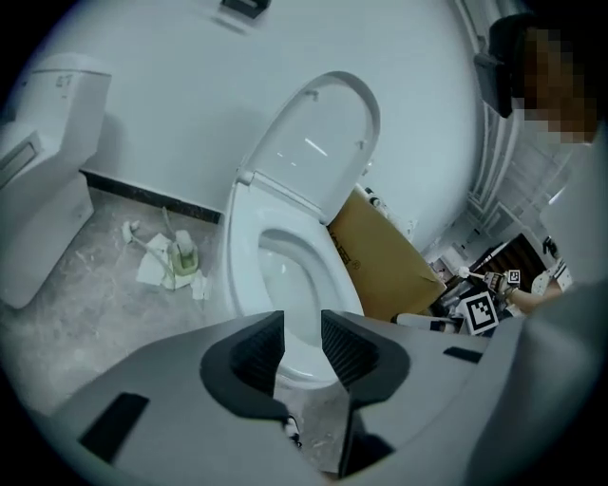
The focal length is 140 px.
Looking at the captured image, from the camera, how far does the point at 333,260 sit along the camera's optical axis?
0.45 meters

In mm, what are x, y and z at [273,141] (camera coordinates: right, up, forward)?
(-89, 311, 381)

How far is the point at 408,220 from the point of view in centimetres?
148.9

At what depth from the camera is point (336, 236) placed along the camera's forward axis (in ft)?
1.91

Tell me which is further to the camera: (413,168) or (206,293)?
(413,168)

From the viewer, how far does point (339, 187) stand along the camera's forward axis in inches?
21.58

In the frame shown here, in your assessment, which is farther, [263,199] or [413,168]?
[413,168]

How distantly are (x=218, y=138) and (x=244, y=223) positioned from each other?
539mm

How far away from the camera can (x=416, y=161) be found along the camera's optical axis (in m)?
0.89

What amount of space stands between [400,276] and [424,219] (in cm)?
193.7

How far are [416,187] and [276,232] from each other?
1.44 metres

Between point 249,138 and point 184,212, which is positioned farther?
point 184,212

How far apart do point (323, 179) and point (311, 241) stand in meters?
0.25

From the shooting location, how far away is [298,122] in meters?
0.37

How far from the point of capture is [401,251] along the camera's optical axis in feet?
1.31

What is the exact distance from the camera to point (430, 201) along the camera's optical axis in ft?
4.52

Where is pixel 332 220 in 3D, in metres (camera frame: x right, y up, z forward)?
(0.130, 0.100, 0.619)

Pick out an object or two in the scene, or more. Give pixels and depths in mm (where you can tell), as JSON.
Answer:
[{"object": "white toilet", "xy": [284, 276], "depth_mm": 534}, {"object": "lid", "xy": [318, 142], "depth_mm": 433}, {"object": "toilet seat", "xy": [241, 255]}]
